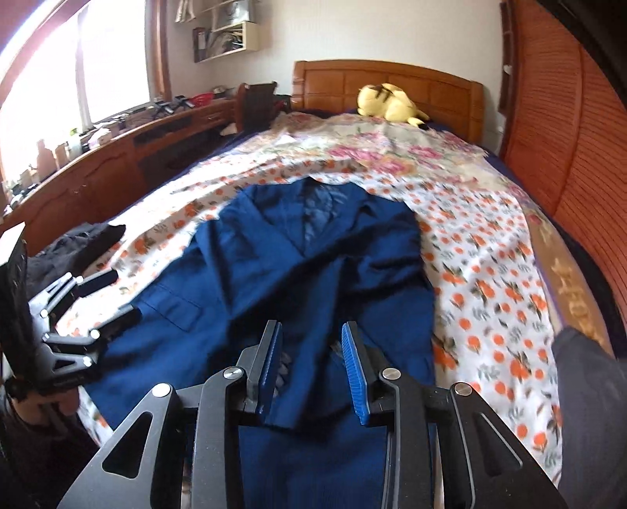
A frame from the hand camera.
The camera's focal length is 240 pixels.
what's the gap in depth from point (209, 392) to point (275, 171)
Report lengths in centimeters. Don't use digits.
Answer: sixty centimetres
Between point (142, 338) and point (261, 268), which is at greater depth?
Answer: point (261, 268)
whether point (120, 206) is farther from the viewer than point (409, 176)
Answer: yes
